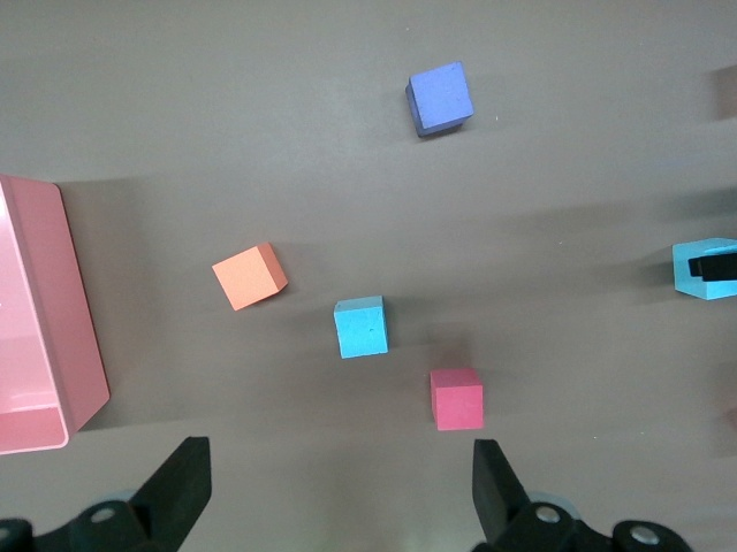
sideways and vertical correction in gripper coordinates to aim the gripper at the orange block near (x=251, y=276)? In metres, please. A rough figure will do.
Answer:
left by 0.13 metres and up by 0.04 metres
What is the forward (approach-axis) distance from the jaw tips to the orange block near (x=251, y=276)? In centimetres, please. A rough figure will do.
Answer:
about 37 centimetres
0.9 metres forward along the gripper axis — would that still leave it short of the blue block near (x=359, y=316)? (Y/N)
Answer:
N
